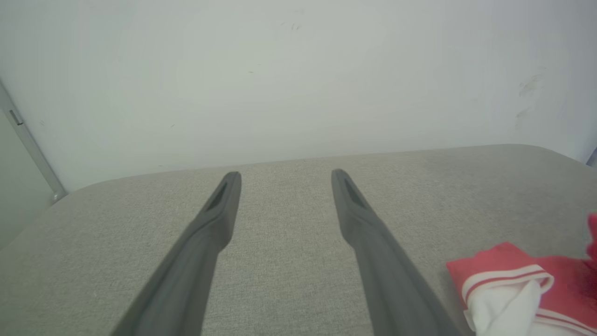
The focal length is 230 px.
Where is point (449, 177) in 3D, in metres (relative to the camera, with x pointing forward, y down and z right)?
(0.399, 0.029, 0.270)

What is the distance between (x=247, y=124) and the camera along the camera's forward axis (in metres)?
0.592

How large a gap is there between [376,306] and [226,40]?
55.9 cm

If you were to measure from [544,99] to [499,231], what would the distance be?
2.400ft

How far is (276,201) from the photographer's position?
34.5cm

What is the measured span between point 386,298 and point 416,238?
10.16 inches

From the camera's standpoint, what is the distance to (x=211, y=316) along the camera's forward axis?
20.7cm

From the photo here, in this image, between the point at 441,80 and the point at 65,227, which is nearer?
the point at 65,227

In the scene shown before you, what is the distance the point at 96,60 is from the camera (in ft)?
1.564

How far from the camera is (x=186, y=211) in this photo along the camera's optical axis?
33.2 cm

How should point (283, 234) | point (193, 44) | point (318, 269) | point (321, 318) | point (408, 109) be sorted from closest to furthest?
point (321, 318)
point (318, 269)
point (283, 234)
point (193, 44)
point (408, 109)

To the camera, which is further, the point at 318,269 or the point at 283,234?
the point at 283,234

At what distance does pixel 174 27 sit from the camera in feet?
1.544

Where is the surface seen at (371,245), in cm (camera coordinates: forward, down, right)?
(7.1, 2.6, 2.3)

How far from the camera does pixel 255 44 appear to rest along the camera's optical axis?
1.662 ft

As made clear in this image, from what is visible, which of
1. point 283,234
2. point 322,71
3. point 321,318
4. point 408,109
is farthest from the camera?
point 408,109

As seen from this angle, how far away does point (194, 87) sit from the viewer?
0.534 meters

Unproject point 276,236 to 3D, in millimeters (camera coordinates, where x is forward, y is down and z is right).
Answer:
(286, 95, -26)

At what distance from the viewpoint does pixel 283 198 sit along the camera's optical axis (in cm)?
35.3

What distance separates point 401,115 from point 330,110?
0.212m

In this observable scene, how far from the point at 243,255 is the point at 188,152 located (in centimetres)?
43.5

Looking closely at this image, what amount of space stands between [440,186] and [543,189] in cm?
18.1

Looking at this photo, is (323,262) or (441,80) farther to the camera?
(441,80)
